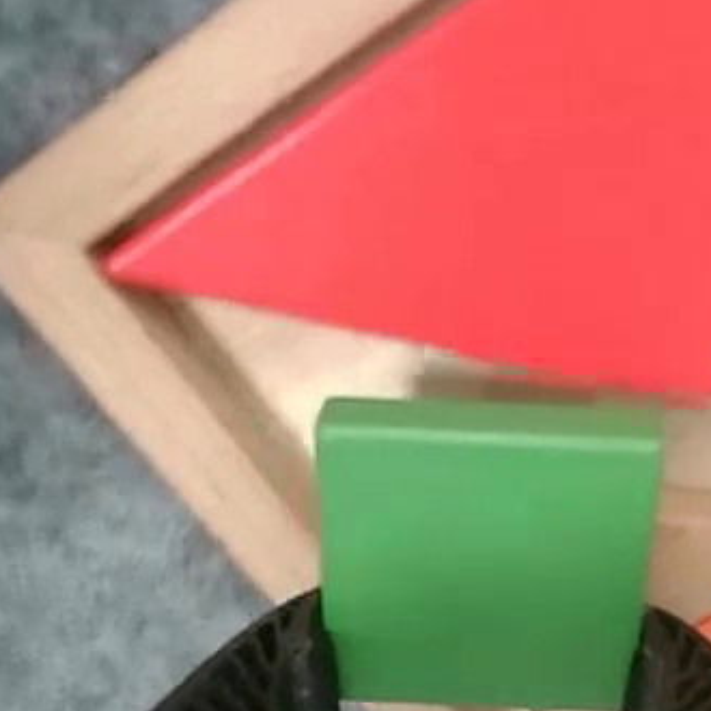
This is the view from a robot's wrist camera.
Before the grasp: does the green square fit within a 0.9 inches grip aperture? (yes/no)
=> No
Work out how far the red triangle is from the camera's viewpoint. In inches, please. Reply in plain English.
=> I'd estimate 3.9 inches.
